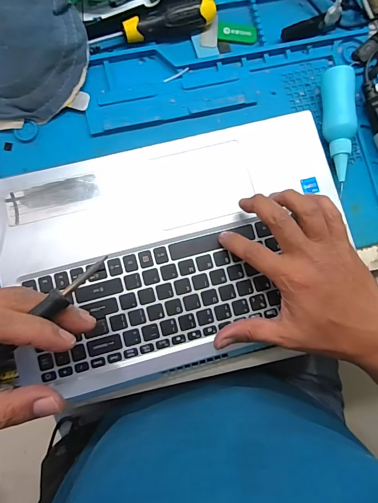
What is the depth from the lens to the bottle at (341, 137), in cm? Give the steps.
Edges: (337, 65), (341, 192)
Real span across the line of sight ≈ 14.0 cm
Span in the image = √((341 - 337)² + (192 - 65)²) = 127 px
Focal length ≈ 340 px
Depth = focal length · real span / span in the image = 340 · 14.0 / 127 = 37.5 cm
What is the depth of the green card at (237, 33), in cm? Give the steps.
Edges: (217, 31), (257, 35)
Real span across the line of sight ≈ 4.6 cm
Span in the image = √((257 - 217)² + (35 - 31)²) = 40 px
Depth = focal length · real span / span in the image = 340 · 4.6 / 40 = 39.1 cm
